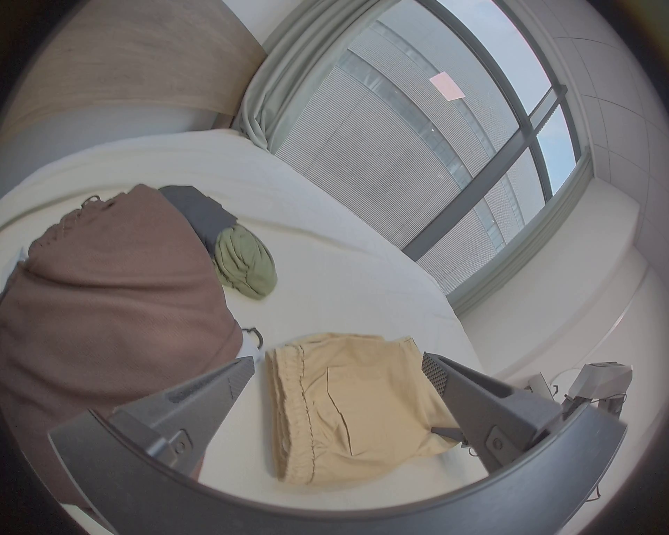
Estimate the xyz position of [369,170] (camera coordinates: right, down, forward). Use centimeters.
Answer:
(24.0, -66.8, 112.8)

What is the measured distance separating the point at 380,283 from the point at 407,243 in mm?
1059

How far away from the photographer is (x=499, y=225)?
4.328ft

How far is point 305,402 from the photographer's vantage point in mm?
180

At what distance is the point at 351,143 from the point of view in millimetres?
1013

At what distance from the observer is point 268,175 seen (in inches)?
25.07

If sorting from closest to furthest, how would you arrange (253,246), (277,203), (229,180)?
1. (253,246)
2. (229,180)
3. (277,203)

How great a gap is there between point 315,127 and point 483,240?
171.7 cm

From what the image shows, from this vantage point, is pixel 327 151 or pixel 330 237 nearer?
pixel 330 237

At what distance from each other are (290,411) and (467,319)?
226.6 centimetres

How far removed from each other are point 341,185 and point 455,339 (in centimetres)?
117.1

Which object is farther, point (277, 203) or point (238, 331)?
point (277, 203)

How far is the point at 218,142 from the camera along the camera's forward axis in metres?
0.551

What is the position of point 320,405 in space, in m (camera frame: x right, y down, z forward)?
(-0.017, 0.173, 0.193)

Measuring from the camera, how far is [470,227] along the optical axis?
1.333 meters

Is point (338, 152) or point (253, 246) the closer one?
point (253, 246)

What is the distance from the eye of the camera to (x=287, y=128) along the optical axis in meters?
0.858

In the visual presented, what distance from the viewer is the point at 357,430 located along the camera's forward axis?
0.627 feet

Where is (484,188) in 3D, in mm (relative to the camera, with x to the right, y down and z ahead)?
(1154, -614, 1075)

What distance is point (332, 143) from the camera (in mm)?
1006

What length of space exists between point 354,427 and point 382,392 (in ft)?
0.343

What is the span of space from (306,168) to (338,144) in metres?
0.259

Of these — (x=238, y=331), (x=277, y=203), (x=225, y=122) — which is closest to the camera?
(x=238, y=331)
